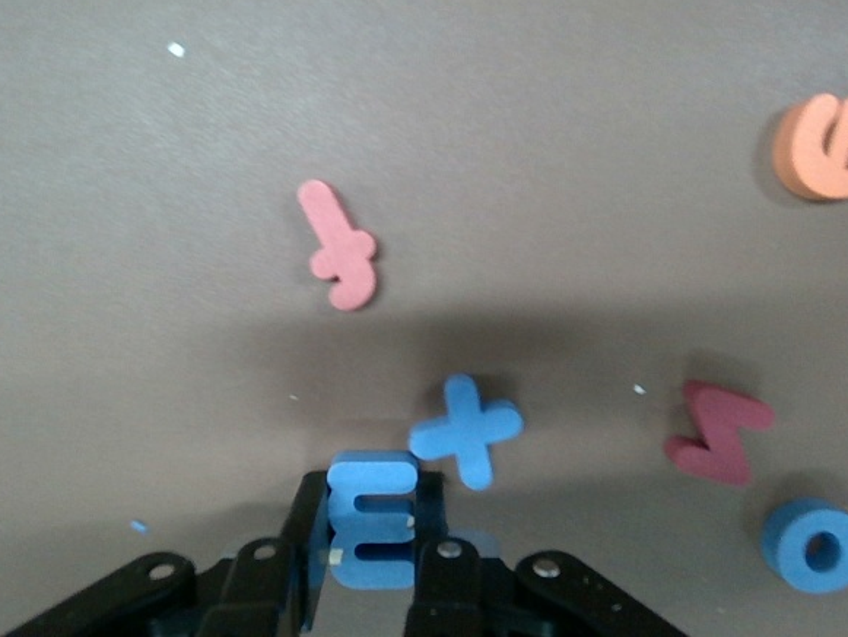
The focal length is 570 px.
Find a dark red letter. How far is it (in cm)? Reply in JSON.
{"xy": [718, 433], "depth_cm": 14.8}
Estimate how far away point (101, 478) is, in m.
0.158
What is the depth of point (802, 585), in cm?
15.4
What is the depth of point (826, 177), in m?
0.141
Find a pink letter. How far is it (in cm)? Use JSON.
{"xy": [339, 243], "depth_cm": 14.6}
